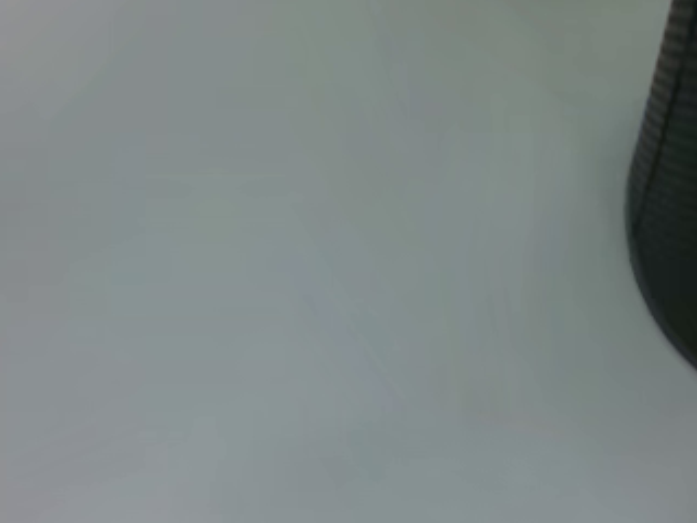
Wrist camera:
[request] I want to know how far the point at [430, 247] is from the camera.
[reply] 23.9 centimetres
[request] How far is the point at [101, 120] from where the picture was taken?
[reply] 25.6 centimetres
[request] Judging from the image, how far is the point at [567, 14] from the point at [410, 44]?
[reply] 3.1 centimetres
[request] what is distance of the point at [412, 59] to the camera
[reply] 25.3 centimetres
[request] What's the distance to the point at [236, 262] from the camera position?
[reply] 24.3 centimetres
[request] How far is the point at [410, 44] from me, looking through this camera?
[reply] 25.5 centimetres
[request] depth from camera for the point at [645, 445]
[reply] 22.2 centimetres
